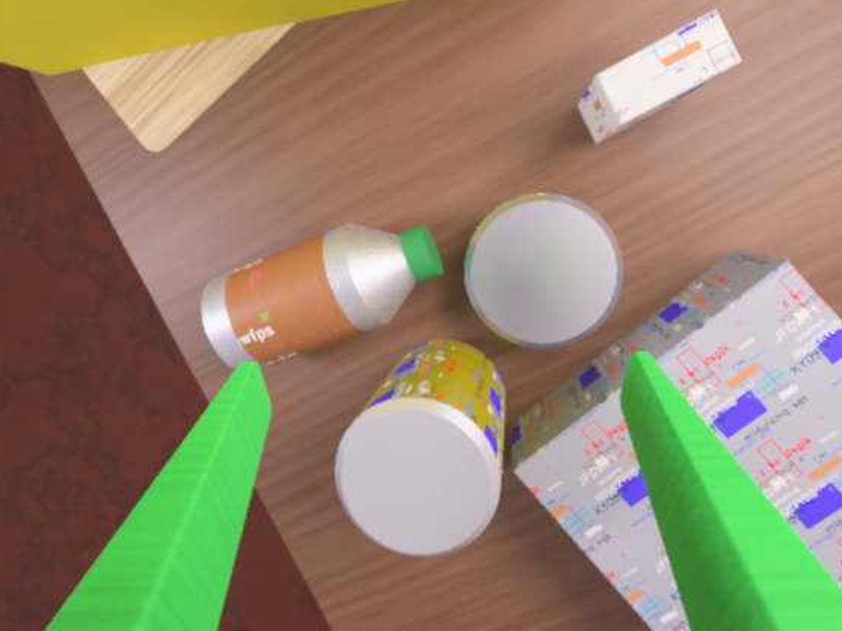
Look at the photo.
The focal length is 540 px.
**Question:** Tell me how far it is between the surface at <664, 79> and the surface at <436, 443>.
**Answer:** About 18.4 cm.

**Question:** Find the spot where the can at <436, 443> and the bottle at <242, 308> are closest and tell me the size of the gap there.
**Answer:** About 2.3 cm.

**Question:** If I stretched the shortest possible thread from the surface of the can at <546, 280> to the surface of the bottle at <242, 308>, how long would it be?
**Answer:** About 1.3 cm.

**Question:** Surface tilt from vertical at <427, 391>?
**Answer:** About 1°.

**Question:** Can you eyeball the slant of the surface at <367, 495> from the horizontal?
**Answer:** About 0°.

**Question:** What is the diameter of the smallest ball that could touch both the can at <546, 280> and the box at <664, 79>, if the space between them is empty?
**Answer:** About 3.5 cm.

